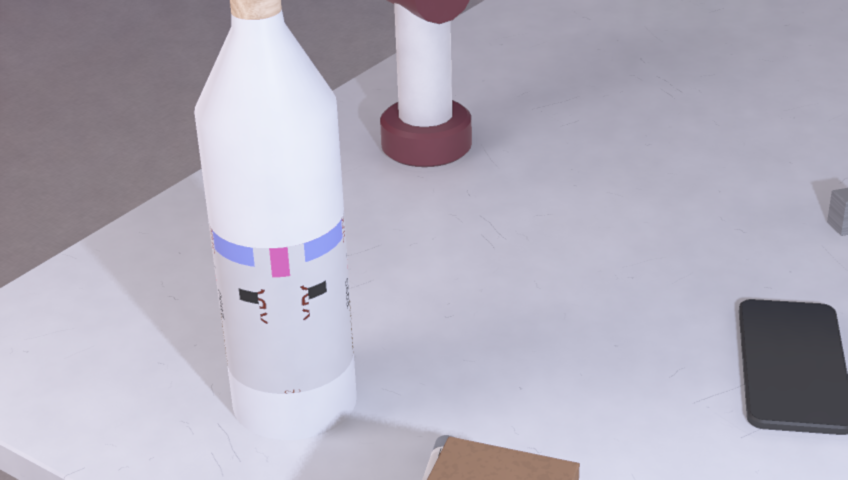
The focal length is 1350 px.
Tell me the distance from the camera to the point at <419, 127>. I need it in inches.
About 48.9 inches.

Tell me the distance from the camera to the phone @ <793, 367>. I need it in inches.
About 38.1 inches.

Tell me the distance from the camera to the bottle @ <277, 228>. I need it in inches.
About 33.0 inches.

Tell me the distance from the camera to the point at <409, 209>. I need it in inches.
About 46.7 inches.

Tell me the distance from the camera to the point at <784, 393>. I need it in inches.
About 37.1 inches.

Tell me the distance from the camera to the point at <305, 168>. I need it in inches.
About 32.5 inches.

Let me know the depth of the point at <584, 42>. I need it in inches.
About 58.3 inches.

In this photo, does the point at <204, 78> lie less than 300 inches from the point the shot was taken from?
Yes.

